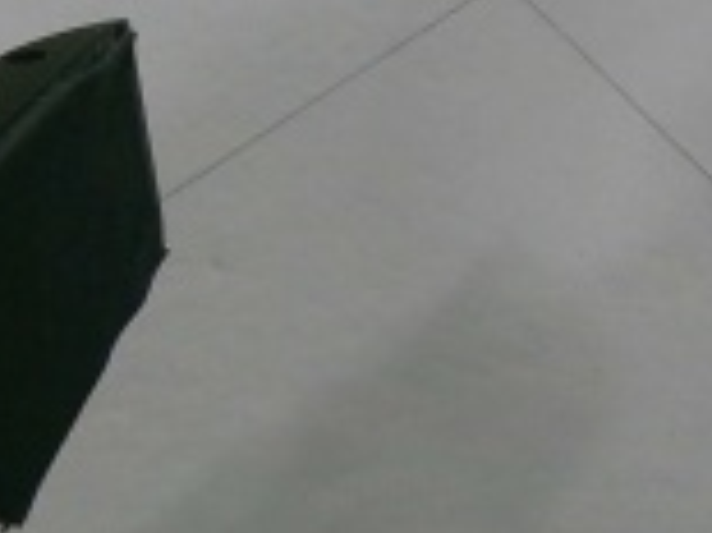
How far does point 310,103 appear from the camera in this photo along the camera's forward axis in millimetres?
161

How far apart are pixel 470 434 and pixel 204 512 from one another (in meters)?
0.04

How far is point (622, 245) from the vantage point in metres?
0.14

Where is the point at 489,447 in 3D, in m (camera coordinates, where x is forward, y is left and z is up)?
(0.136, -0.018, -0.024)

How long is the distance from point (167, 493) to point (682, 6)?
0.11 m

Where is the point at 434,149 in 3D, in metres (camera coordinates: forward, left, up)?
(0.154, -0.013, 0.018)

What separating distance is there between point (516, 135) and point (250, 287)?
0.153ft

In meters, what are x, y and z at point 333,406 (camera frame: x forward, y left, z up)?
(0.141, 0.003, -0.019)

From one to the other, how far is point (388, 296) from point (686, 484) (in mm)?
49

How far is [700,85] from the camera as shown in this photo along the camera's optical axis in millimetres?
152

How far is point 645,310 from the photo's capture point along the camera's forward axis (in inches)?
5.48

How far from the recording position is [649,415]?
0.439 feet

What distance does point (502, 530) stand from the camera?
13.2 centimetres

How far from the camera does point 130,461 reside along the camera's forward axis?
0.14 metres

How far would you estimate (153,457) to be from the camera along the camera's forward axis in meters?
0.14

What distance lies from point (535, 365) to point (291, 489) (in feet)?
0.12

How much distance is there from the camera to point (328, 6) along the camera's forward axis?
0.17 metres
